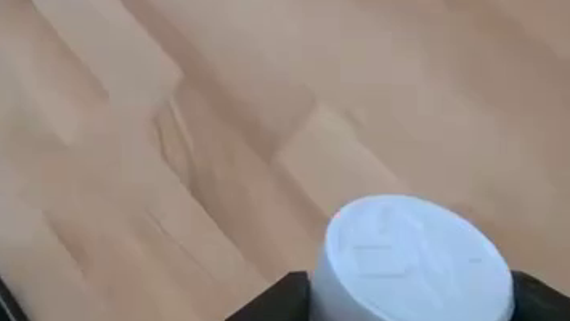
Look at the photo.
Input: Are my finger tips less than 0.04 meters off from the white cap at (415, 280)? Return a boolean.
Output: true
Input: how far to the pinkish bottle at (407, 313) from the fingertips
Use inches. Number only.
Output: 0.9
